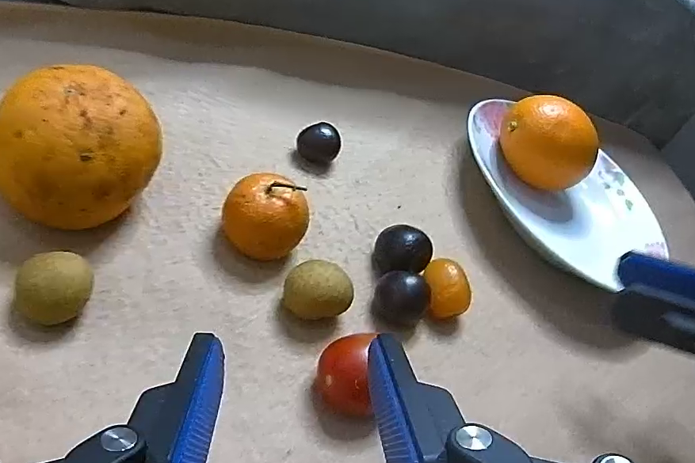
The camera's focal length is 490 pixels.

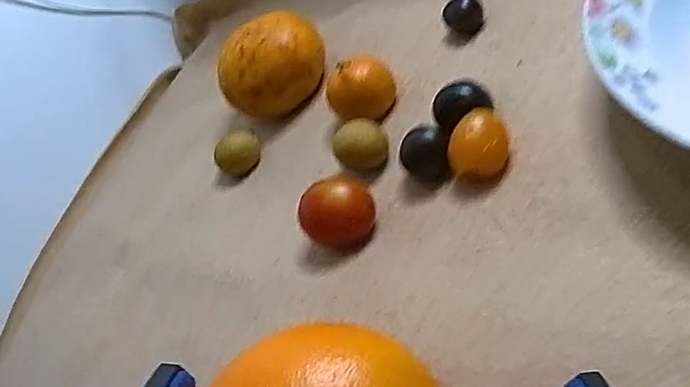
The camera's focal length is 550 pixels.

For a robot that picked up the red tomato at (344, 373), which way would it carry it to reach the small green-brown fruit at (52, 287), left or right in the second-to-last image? left
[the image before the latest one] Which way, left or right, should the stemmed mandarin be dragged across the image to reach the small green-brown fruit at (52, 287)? left
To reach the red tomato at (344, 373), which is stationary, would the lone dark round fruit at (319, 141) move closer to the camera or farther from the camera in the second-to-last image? closer
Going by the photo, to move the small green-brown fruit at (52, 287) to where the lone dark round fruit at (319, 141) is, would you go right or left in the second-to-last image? right
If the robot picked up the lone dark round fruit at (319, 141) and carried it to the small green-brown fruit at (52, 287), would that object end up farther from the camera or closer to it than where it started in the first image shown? closer
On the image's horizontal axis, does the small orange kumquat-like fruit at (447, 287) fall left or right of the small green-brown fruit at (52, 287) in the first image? right
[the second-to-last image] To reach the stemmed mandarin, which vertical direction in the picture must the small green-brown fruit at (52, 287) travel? up
